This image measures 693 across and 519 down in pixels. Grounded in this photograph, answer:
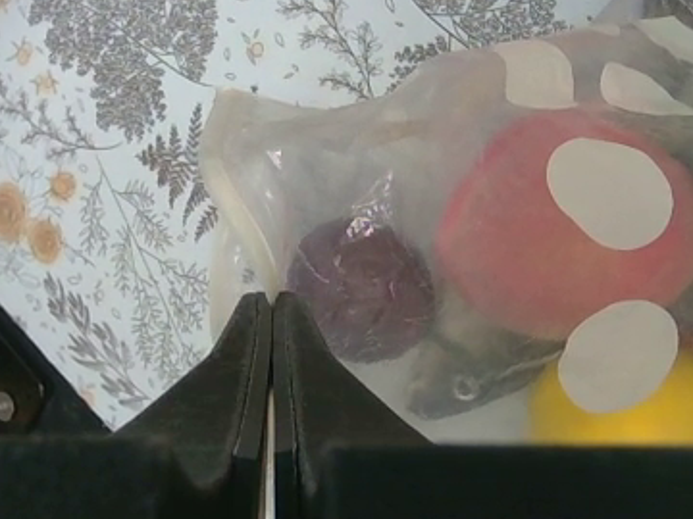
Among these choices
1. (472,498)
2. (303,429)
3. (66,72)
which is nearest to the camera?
(472,498)

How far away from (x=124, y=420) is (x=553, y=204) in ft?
1.082

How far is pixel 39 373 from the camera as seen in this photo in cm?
48.2

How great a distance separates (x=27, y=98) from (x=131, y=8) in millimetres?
101

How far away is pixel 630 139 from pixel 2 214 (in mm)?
408

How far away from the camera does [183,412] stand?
3.42 inches

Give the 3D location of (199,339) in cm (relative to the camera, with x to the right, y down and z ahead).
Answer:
(-8.3, 4.5, 42.2)

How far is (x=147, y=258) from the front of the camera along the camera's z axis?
434 millimetres

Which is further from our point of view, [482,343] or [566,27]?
[566,27]

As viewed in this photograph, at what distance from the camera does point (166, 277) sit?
429mm

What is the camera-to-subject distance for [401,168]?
0.198m

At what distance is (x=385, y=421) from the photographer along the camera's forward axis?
0.087 m

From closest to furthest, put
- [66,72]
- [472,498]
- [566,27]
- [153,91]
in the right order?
[472,498] → [566,27] → [153,91] → [66,72]

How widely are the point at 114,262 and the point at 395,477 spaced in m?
0.436

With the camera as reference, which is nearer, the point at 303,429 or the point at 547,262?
the point at 303,429

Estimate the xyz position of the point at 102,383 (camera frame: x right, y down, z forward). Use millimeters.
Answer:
(-149, 76, 456)

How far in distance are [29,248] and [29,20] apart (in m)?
0.149

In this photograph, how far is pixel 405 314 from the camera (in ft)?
0.617

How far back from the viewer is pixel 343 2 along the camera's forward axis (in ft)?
1.210

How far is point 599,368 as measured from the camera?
20.5 centimetres

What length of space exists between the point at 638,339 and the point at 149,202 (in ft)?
0.978

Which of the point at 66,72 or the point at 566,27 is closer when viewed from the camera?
the point at 566,27

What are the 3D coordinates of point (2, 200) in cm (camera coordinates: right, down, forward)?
(-23.0, -3.9, 48.5)
